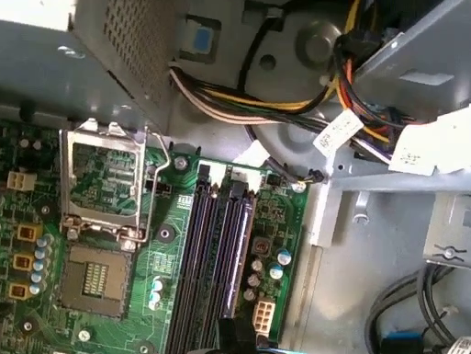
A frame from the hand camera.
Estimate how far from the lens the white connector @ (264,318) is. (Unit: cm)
around 21.8 cm
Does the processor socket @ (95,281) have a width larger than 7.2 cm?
no
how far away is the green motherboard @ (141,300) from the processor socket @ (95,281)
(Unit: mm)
around 31 mm
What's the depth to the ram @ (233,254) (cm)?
around 21.7 cm
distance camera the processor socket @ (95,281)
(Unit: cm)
around 22.5 cm
